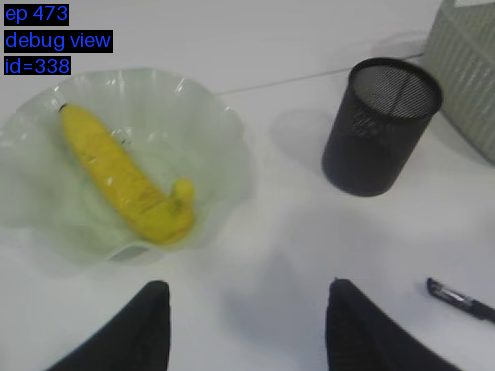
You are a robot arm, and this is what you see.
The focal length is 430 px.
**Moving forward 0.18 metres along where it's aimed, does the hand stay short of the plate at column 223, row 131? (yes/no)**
Yes.

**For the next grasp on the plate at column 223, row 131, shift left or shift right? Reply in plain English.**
It's left for the plate at column 223, row 131.

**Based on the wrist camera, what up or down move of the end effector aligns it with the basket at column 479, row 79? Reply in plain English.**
Jog 0.025 metres up.

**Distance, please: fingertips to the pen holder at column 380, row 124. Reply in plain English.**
roughly 0.291 metres

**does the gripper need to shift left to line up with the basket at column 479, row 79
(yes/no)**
No.

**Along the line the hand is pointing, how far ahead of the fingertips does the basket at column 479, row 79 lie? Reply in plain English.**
0.357 metres.

